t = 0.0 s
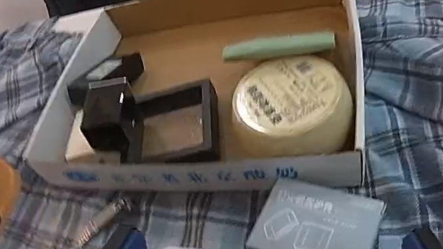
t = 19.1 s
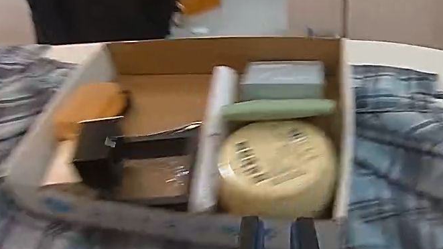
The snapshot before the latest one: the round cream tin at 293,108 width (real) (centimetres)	6.9
